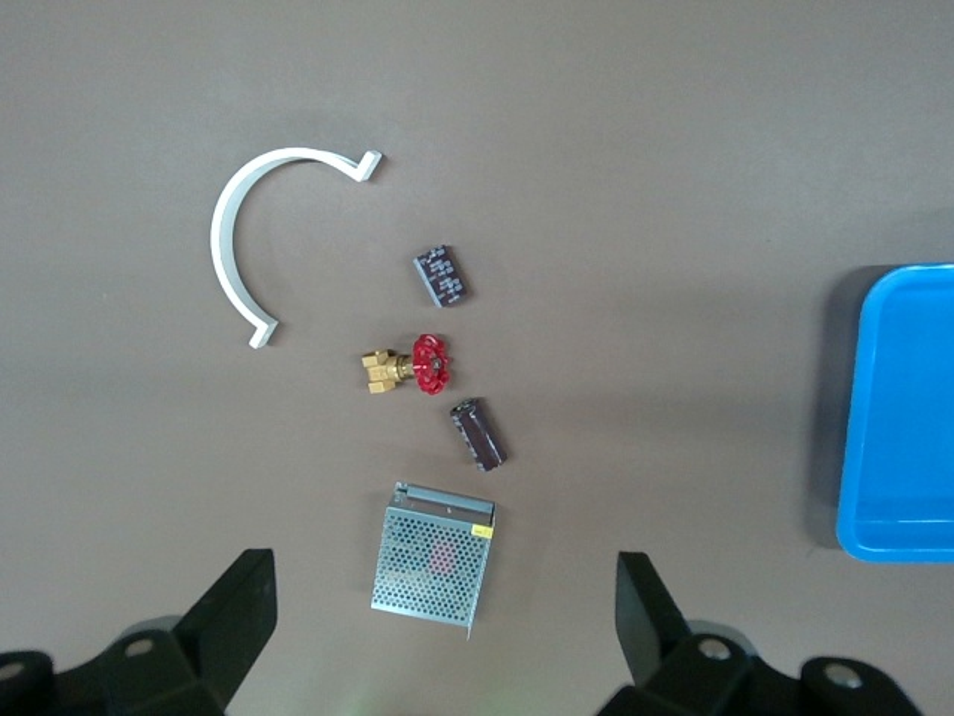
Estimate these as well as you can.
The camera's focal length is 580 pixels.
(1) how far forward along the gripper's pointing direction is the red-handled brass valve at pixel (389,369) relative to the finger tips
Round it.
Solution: That'd be 34 centimeters.
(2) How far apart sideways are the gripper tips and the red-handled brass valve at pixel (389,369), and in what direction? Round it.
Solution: I'd say 7 centimeters left.
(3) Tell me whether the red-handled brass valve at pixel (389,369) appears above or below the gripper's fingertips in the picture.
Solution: The red-handled brass valve at pixel (389,369) appears above the gripper's fingertips in the picture.
